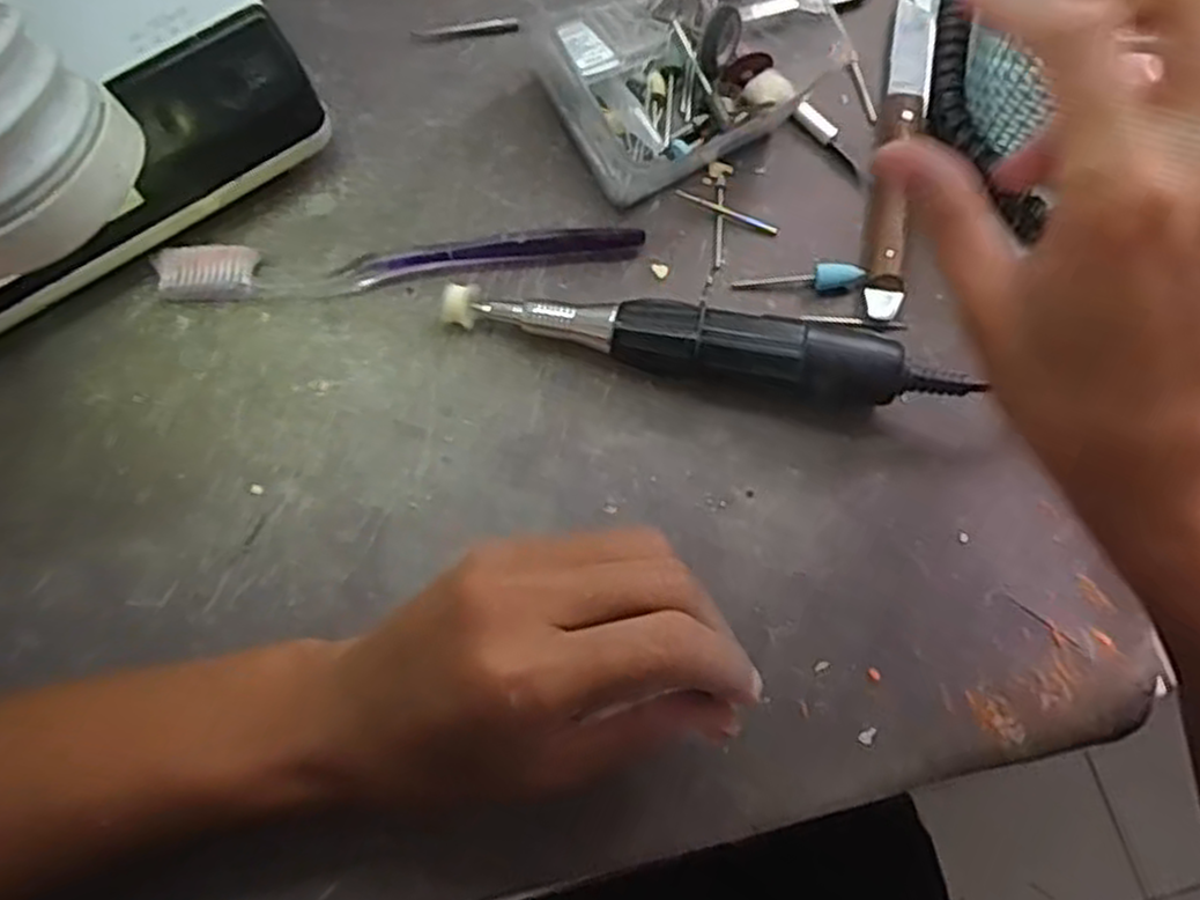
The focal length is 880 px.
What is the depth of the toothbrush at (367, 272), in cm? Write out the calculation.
Edges: (156, 275), (632, 254)
True size across the view ~ 18.6 cm
Apparent size = sqrt((632 - 156)**2 + (275 - 254)**2) = 476 px
Depth = focal length * true size / apparent size = 880 * 18.6 / 476 = 34.4 cm
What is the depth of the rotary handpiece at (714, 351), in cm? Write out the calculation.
Edges: (443, 302), (988, 386)
True size across the view ~ 20.6 cm
Apparent size = sqrt((988 - 443)**2 + (386 - 302)**2) = 551 px
Depth = focal length * true size / apparent size = 880 * 20.6 / 551 = 32.9 cm
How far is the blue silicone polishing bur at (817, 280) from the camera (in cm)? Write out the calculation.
Edges: (734, 282), (863, 281)
True size across the view ~ 5.1 cm
Apparent size = sqrt((863 - 734)**2 + (282 - 281)**2) = 129 px
Depth = focal length * true size / apparent size = 880 * 5.1 / 129 = 34.8 cm
